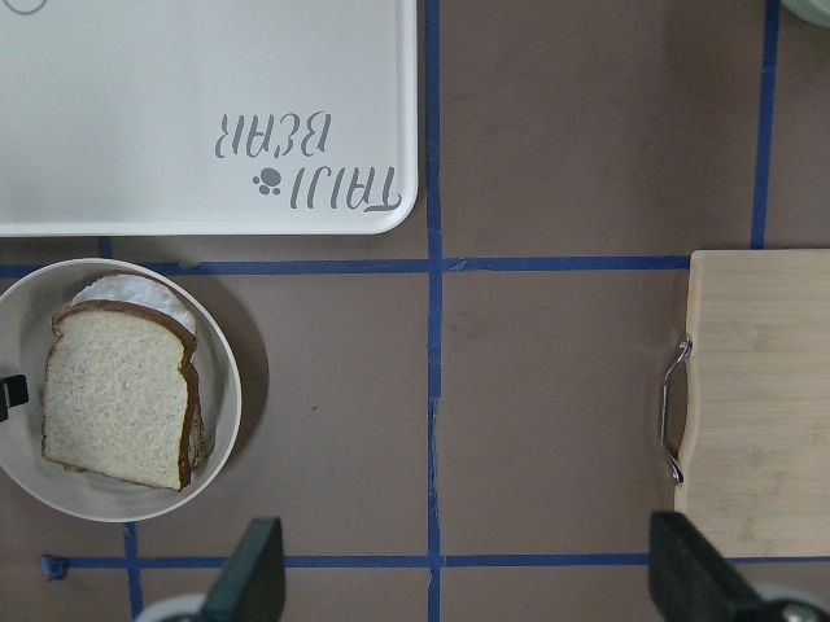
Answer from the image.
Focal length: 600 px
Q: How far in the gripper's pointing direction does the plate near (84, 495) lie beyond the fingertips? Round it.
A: 29 centimeters
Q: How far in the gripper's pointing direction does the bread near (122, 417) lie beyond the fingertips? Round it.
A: 26 centimeters
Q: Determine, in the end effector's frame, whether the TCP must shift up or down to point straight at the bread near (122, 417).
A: Down
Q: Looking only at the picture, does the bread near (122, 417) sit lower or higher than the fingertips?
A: Higher
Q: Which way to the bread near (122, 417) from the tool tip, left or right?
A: Left
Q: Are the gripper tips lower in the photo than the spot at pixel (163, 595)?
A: No
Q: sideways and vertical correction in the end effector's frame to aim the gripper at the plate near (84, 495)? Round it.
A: Left: 27 centimeters; down: 12 centimeters
